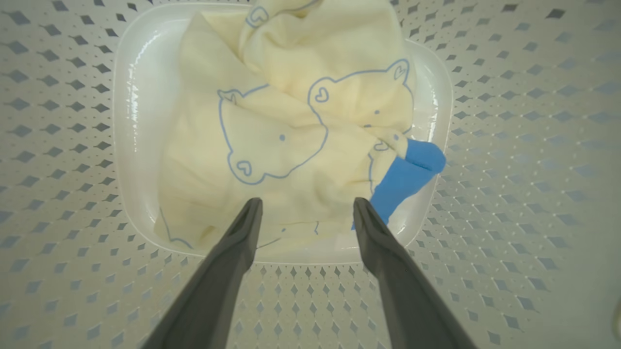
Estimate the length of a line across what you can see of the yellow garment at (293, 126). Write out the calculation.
Real size ≈ 13.3 cm
Edges: (173, 126), (411, 126)
Size in the image = 411 - 173 = 238 px
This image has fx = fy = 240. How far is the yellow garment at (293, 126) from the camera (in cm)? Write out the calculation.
Distance from the camera = focal length * real size / size in the image = 240 * 13.3 / 238 = 13.4 cm
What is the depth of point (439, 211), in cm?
16.5
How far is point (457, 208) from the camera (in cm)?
15.2
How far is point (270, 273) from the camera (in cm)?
18.1
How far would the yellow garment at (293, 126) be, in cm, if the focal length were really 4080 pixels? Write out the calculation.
Distance from the camera = focal length * real size / size in the image = 4080 * 13.3 / 238 = 228.0 cm
